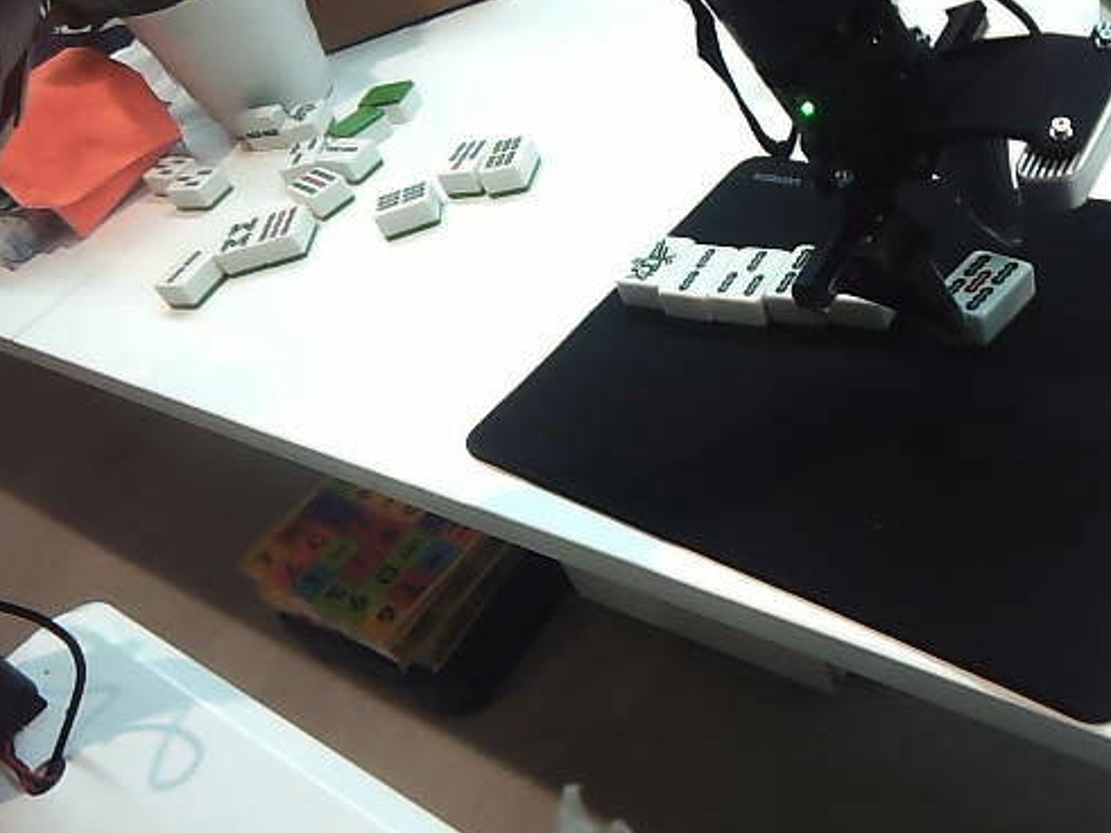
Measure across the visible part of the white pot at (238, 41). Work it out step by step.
Physical span: about 13.3 cm
Edge pixels: (178, 81), (309, 14)
Span in the image = sqrt((309 - 178)^2 + (81 - 14)^2) = 147 px
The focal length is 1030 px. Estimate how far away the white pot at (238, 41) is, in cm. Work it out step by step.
Depth = focal length * physical span / span in the image = 1030 * 13.3 / 147 = 93.2 cm
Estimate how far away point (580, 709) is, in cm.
134.8
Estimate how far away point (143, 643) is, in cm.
51.3
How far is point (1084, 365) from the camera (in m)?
0.474
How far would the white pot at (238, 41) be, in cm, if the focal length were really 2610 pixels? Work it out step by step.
Depth = focal length * physical span / span in the image = 2610 * 13.3 / 147 = 236.1 cm
